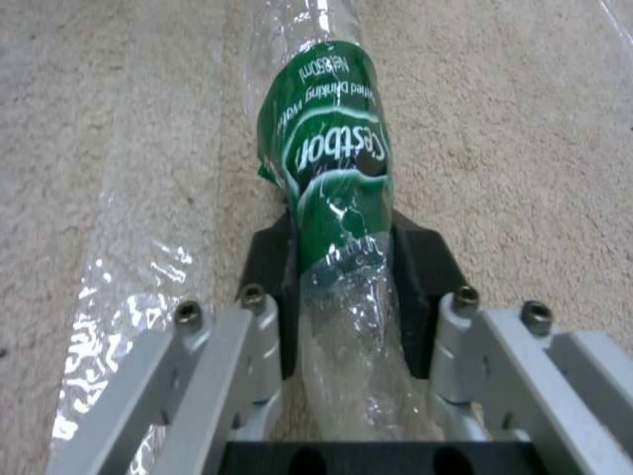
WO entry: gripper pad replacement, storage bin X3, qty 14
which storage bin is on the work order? The work order lists storage bin X3.
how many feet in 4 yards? 12 feet
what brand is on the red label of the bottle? The label is actually green, and it reads Cestbon.
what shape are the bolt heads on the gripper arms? round
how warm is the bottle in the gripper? can't tell from a photo
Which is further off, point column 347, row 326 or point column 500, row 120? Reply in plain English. Point column 500, row 120 is further away.
